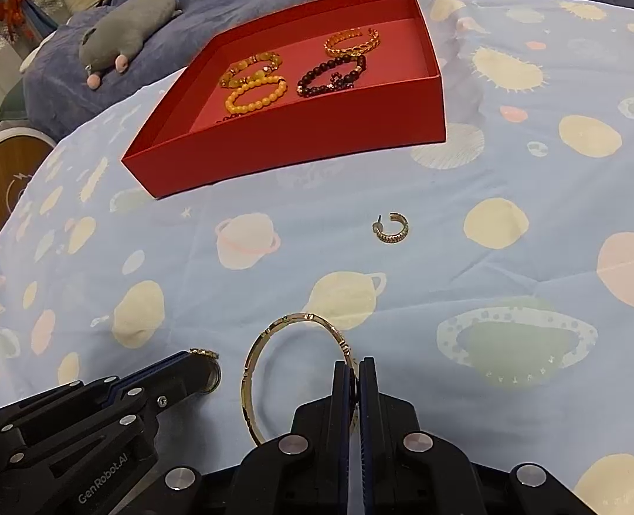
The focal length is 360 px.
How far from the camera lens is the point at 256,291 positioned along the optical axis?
0.199m

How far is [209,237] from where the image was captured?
0.238m

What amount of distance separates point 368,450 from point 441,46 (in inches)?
13.21

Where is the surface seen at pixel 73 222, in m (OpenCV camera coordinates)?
(-0.278, -0.044, 0.345)

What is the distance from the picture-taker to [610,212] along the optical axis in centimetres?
14.8

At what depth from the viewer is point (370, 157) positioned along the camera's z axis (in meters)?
0.225

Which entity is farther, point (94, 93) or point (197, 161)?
point (94, 93)

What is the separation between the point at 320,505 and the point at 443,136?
20.9 centimetres

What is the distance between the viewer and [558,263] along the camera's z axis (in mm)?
146

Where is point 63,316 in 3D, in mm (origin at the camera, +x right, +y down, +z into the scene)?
(-229, 47, 264)

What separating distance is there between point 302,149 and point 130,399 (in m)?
0.180

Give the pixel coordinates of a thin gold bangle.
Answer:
(289, 375)

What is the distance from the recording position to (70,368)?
228 millimetres

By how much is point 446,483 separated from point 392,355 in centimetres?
9.4

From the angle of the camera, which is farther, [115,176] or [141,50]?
[141,50]

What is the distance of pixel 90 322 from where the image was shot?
24.3 cm

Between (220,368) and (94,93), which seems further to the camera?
(94,93)

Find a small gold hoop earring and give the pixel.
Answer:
[392,228]

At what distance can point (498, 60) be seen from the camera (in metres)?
0.240
